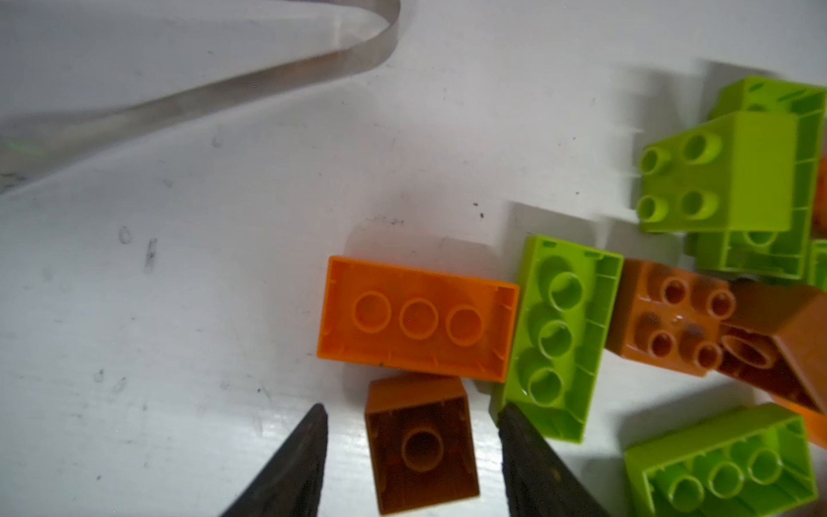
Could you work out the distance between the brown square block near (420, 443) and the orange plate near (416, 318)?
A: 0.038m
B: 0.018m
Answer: A
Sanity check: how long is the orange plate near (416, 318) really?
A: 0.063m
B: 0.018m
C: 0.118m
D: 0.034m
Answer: A
